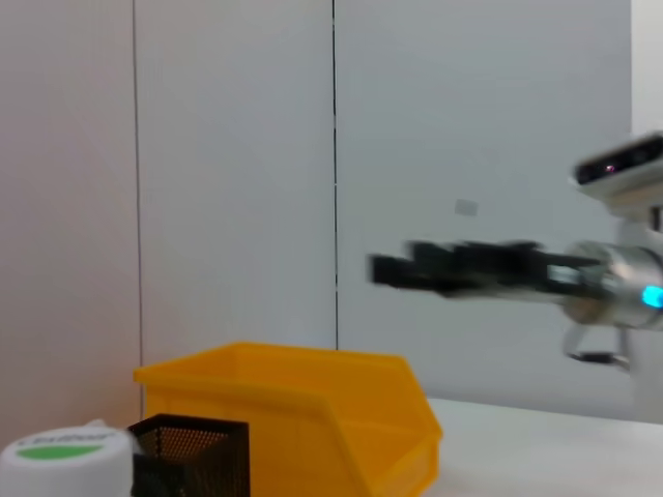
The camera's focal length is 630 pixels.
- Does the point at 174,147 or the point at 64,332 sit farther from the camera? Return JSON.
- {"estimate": "point at 174,147"}
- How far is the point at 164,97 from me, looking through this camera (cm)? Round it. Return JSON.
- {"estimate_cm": 60}
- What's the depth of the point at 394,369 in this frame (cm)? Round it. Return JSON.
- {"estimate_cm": 54}
